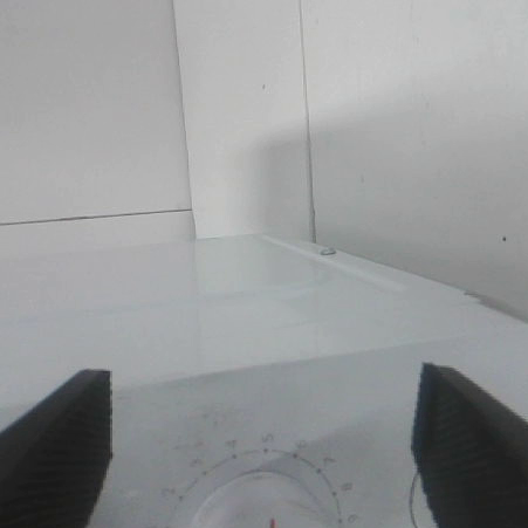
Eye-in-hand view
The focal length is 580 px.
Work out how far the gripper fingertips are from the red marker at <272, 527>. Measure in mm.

38 mm

